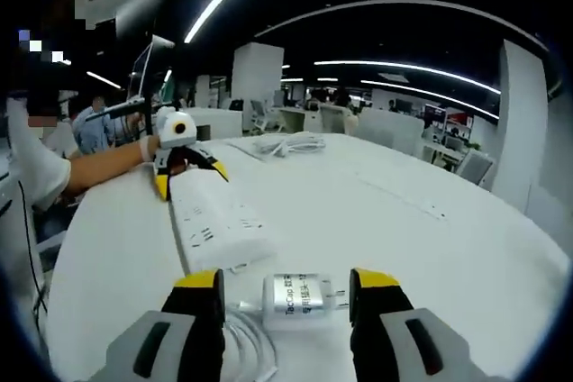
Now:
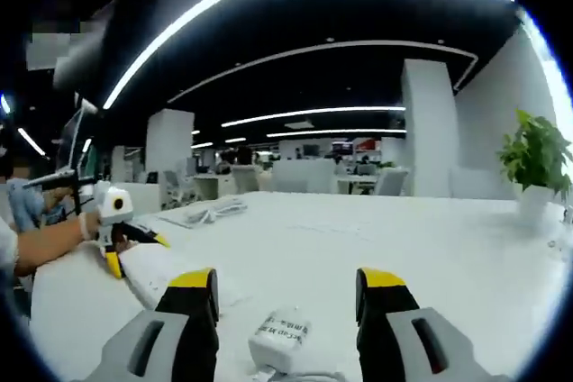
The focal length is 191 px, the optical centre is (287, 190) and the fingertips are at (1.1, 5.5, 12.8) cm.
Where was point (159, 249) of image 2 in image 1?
[214, 176]
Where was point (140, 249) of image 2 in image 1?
[192, 174]
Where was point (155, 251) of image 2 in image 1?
[208, 179]
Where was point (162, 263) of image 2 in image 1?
[208, 193]
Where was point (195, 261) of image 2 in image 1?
[249, 196]
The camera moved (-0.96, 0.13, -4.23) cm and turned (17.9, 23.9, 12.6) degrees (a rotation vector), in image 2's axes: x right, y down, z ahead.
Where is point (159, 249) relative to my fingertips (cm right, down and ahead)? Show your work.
Same point in image 1: (214, 176)
Lens distortion: too large to triangulate
Estimated depth ≈ 24.8 cm
Right of the camera ≈ -20.6 cm
Down from the camera ≈ 9.5 cm
From the fingertips = (right, down, depth) - fingertips = (-20.6, 9.5, 24.8) - (1.1, 5.5, 12.8) = (-21.7, 4.0, 12.0) cm
Is that point where the fingertips would close? no
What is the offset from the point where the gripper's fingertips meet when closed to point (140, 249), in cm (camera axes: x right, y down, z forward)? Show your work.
Same point in image 1: (192, 174)
Lens distortion: too large to triangulate
Estimated depth ≈ 22.5 cm
Right of the camera ≈ -23.3 cm
Down from the camera ≈ 9.3 cm
From the fingertips = (right, down, depth) - fingertips = (-23.3, 9.3, 22.5) - (1.1, 5.5, 12.8) = (-24.4, 3.8, 9.7) cm
Is that point where the fingertips would close? no
